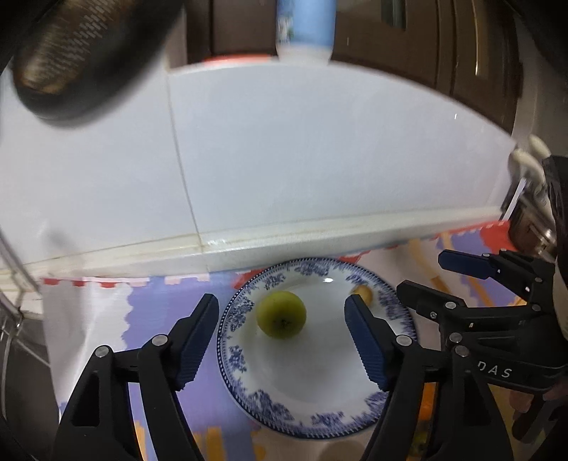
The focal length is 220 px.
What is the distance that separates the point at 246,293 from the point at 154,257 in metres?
0.13

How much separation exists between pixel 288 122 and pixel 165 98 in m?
0.12

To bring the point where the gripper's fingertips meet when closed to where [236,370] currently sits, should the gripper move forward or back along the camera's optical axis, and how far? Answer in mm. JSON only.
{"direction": "forward", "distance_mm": 49}

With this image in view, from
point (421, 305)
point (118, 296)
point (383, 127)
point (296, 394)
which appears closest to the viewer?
point (421, 305)

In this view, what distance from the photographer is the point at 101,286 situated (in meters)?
0.22

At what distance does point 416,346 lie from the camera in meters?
0.06

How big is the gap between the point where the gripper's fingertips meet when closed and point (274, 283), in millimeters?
134

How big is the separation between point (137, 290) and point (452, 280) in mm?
472

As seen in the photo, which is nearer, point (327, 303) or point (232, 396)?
point (232, 396)

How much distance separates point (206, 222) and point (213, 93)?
0.14 m

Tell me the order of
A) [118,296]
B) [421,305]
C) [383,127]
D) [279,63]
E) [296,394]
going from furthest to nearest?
[118,296], [383,127], [296,394], [279,63], [421,305]

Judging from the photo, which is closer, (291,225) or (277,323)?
(277,323)

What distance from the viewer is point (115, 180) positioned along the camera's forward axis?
0.18 meters

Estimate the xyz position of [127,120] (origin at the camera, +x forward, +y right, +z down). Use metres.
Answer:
(0.143, -0.144, -0.113)

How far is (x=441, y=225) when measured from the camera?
0.32 metres

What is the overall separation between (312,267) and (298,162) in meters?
0.13

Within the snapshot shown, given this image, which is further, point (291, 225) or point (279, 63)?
point (291, 225)

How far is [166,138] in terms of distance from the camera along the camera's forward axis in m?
0.17

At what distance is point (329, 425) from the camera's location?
0.451 ft

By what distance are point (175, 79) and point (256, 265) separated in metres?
0.23

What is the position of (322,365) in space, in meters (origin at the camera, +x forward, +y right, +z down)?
(0.193, 0.041, 0.126)

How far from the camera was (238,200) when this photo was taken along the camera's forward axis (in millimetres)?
233

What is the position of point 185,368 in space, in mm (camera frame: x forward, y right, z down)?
(62, -34, 46)

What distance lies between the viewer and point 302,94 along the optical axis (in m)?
0.17

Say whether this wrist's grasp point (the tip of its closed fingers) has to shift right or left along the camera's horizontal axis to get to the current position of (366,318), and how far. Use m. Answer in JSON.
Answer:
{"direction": "right", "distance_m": 0.037}

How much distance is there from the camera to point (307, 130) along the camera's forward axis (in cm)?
19.4

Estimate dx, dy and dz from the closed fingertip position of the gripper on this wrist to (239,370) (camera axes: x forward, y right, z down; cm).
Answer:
(5.1, -4.0, 9.0)
